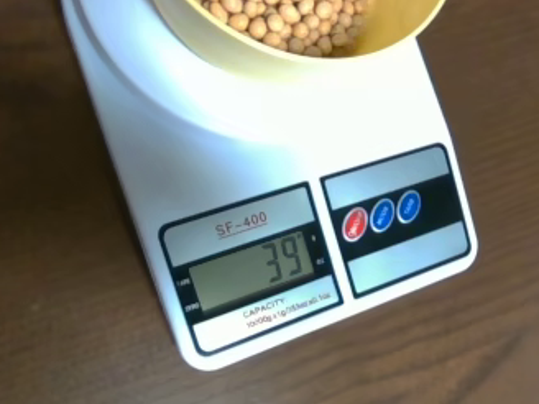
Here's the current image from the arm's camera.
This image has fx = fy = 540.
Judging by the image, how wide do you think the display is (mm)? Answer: 18
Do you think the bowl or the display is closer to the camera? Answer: bowl
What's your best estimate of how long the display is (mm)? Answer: 50
